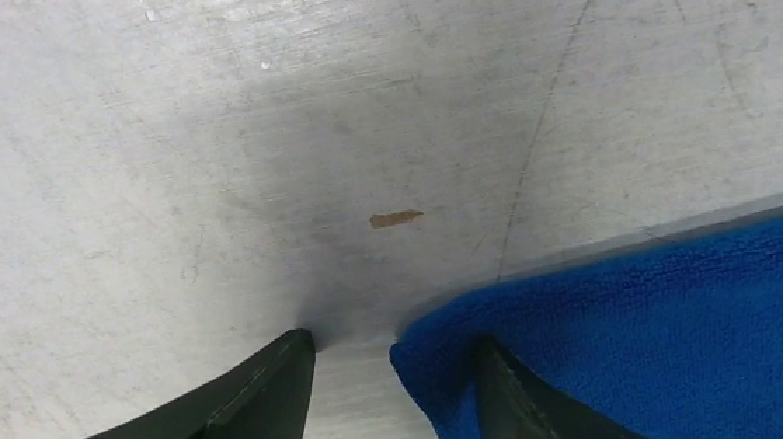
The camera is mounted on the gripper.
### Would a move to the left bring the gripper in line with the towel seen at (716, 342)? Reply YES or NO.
NO

